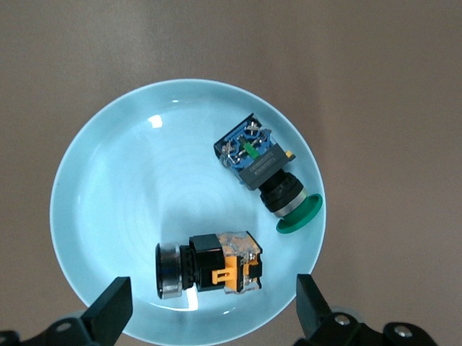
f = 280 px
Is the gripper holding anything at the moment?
No, the gripper's fingers are open with nothing held between them.

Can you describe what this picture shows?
Two push-button switches, one with a green cap, lie in a light blue round dish on a brownish surface, with black gripper fingers at the bottom edge.

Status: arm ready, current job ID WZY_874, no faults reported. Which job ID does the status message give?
WZY_874

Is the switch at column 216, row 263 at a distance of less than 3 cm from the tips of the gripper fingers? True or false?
true

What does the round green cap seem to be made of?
It looks like it is made of plastic.

